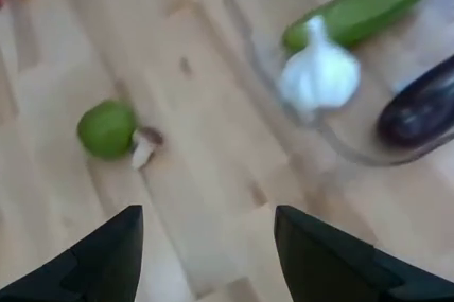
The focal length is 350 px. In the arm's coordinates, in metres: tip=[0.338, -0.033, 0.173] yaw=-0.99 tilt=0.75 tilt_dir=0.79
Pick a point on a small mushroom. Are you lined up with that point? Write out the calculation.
Small mushroom: pixel (147, 139)
Where the gripper would land if lowered straight down: (241, 269)
Error right in the image ≈ -0.072 m
Error up in the image ≈ 0.105 m
Image right, in the arm's axes = (cos(yaw), sin(yaw)) = (cos(-0.99), sin(-0.99)) = (0.549, -0.836)
Image up, in the arm's axes = (-sin(yaw), cos(yaw)) = (0.836, 0.549)
Move = error right · image right + error up · image up = -0.072 · (0.549, -0.836) + 0.105 · (0.836, 0.549) = (0.048, 0.118) m
New position = tip + move = (0.338, -0.033) + (0.048, 0.118) = (0.386, 0.085) m
Distance to move = √(0.048² + 0.118²) = 0.127 m
Lined up (within 0.02 m)? 0.127 ≥ 0.02, so no
